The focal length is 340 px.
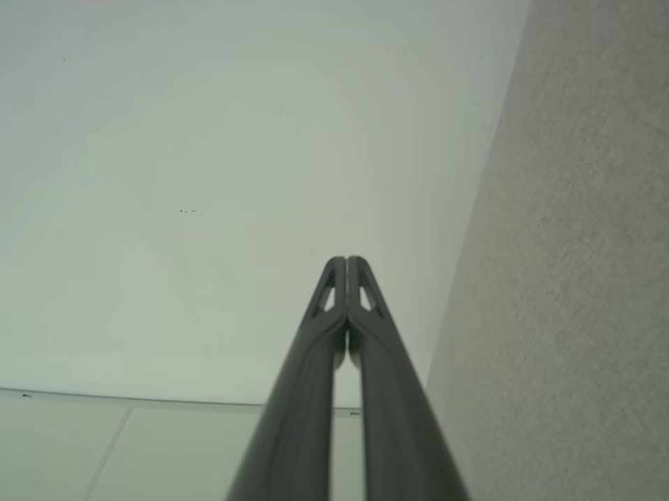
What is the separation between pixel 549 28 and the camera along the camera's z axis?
0.705 feet

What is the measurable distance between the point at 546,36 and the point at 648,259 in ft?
0.55

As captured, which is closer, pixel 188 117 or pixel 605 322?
pixel 605 322

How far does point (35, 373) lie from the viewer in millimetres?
756

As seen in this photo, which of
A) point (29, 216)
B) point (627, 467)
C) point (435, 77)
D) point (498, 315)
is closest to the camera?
point (627, 467)

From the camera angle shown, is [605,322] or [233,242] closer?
[605,322]

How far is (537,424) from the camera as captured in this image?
22.7 centimetres

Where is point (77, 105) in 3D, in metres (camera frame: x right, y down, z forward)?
(-0.357, -0.201, 0.465)

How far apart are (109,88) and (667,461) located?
630 millimetres

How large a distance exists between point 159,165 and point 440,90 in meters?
0.41

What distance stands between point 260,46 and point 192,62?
3.63 inches

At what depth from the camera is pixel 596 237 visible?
17.4 cm

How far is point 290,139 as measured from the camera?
0.47 meters

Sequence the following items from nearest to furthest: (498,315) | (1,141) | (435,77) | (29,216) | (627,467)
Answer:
(627,467), (498,315), (435,77), (1,141), (29,216)

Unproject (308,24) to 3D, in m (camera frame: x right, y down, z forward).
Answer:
(-0.032, -0.276, 0.406)

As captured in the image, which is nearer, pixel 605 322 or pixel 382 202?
pixel 605 322

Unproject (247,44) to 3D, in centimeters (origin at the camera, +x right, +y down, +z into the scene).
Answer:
(-10.9, -25.8, 42.0)

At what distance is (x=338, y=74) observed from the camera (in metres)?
0.43

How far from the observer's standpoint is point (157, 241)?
1.871 feet

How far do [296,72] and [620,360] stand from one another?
1.431ft

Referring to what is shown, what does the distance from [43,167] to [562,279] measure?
2.208 ft

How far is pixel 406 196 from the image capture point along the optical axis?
20.09 inches

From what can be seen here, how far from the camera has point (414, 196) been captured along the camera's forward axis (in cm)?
51.1
